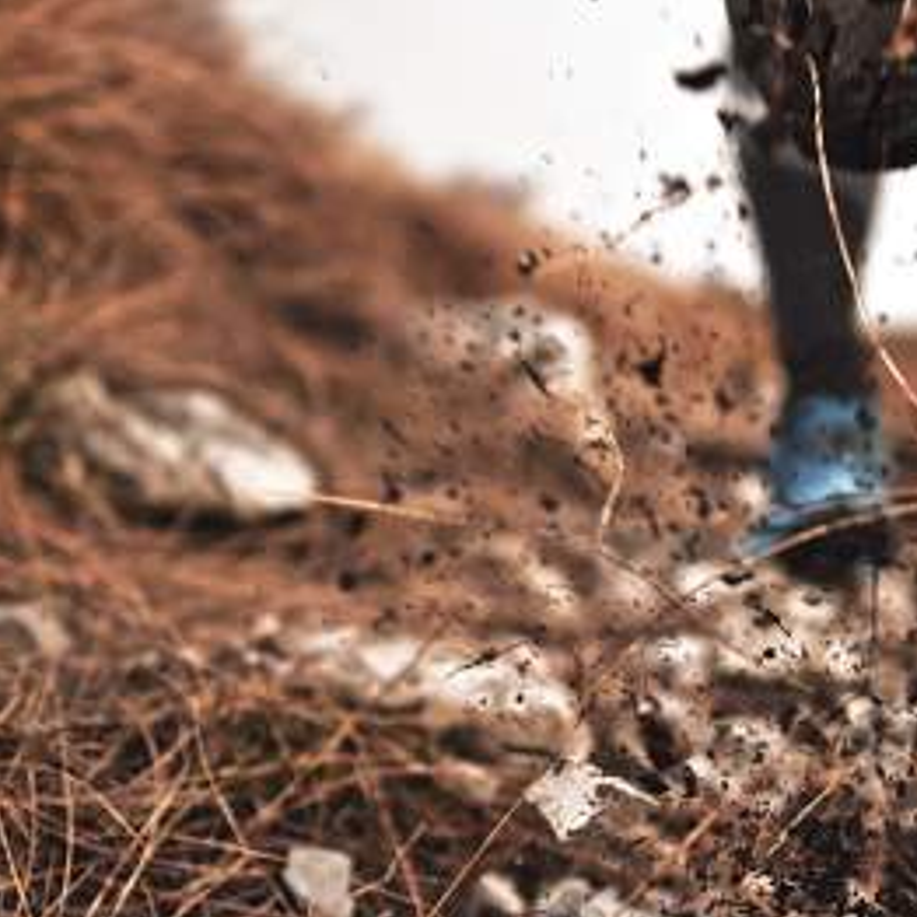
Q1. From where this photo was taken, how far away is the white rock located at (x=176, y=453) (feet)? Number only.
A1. 4.2

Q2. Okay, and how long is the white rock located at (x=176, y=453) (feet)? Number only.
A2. 0.7

